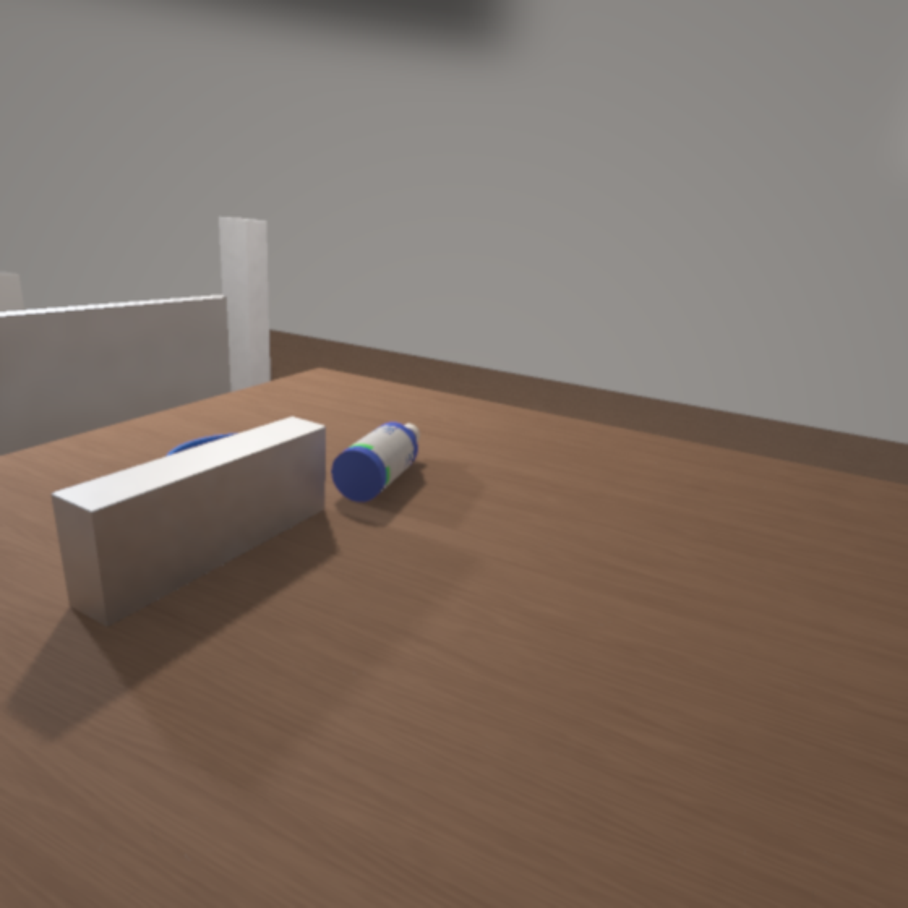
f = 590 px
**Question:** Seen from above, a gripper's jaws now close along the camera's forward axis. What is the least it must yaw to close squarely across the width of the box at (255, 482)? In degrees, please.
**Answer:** 62°

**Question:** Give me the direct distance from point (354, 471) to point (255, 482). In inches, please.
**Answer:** 5.5 inches

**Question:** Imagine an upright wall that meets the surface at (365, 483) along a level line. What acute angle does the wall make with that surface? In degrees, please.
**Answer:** 0°

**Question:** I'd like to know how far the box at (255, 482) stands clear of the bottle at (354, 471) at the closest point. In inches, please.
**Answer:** 1.2 inches

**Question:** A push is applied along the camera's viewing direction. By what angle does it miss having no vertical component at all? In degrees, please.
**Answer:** 21°

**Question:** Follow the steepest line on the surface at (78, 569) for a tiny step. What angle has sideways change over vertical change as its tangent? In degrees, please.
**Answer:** 0°

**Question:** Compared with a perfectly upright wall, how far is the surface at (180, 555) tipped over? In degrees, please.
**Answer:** 0°

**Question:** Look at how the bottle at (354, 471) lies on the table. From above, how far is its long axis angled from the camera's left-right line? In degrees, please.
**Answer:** 73°

